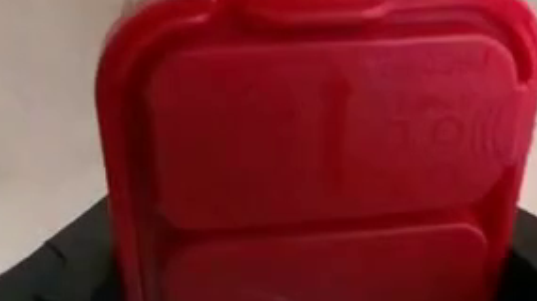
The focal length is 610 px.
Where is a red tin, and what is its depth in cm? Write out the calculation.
Position in the image: (319, 198)
Edges: (104, 158), (526, 158)
Size in the image = 526 - 104 = 422 px
Actual size ≈ 4.6 cm
Depth = focal length · actual size / size in the image = 610 · 4.6 / 422 = 6.6 cm
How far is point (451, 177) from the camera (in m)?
0.07
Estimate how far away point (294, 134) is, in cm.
6.3
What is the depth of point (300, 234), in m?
0.07
